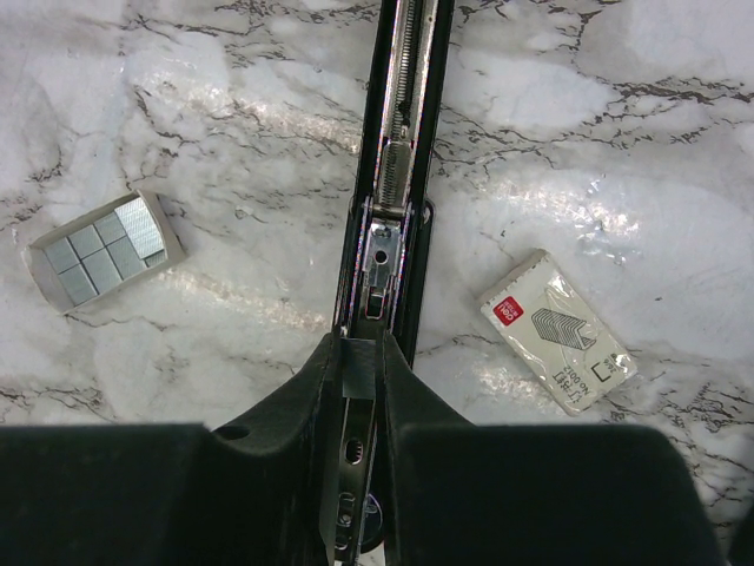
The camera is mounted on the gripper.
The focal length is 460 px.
<question>From this photo, how wide is the small tray at pixel (47, 282) (inches)?</question>
<answer>1.2 inches</answer>
<question>The staples at pixel (100, 250) vs the opened stapler at pixel (401, 142), which is nearer the lens?</question>
<answer>the opened stapler</answer>
<question>I'd like to know the distance between the small tray at pixel (47, 282) and the staples at pixel (100, 250). I need it in inches.</question>
<answer>1.0 inches</answer>
